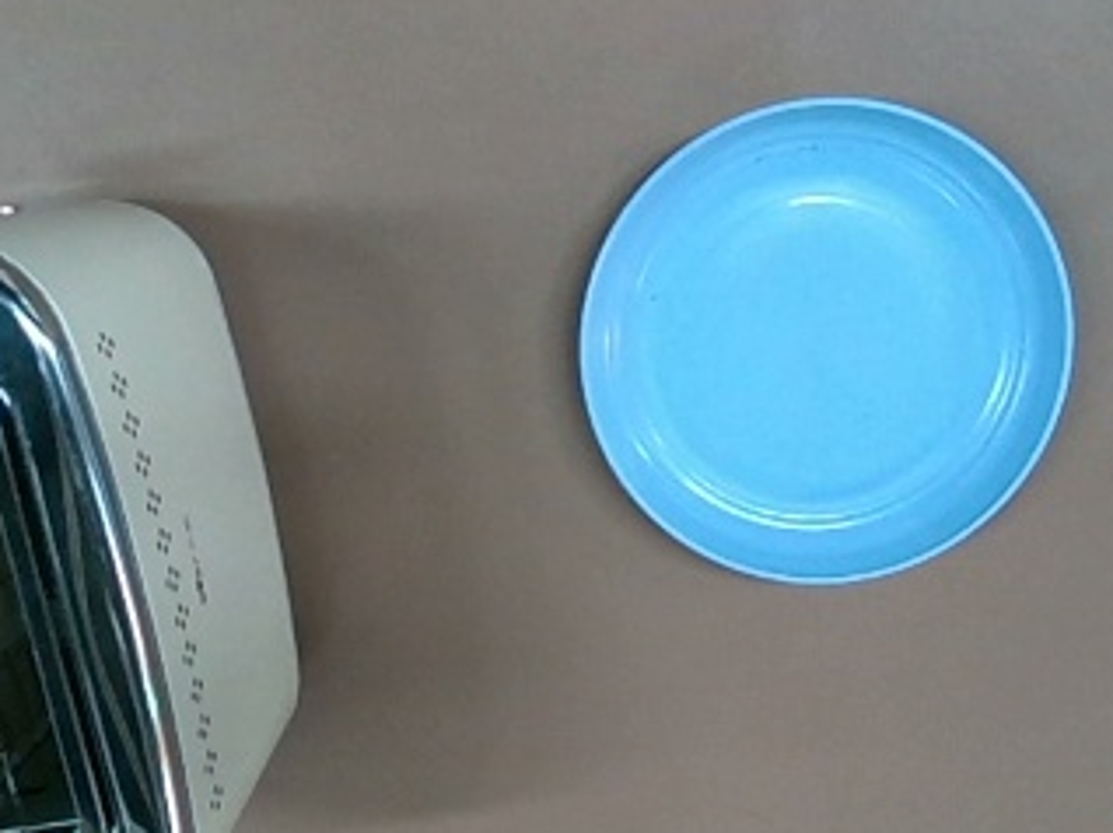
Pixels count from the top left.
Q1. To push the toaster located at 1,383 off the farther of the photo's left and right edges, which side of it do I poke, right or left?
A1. left

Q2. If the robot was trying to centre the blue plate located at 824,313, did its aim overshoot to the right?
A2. no

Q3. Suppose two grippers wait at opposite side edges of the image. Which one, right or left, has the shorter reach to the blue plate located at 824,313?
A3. right

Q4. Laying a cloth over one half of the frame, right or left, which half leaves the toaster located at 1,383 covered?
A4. left

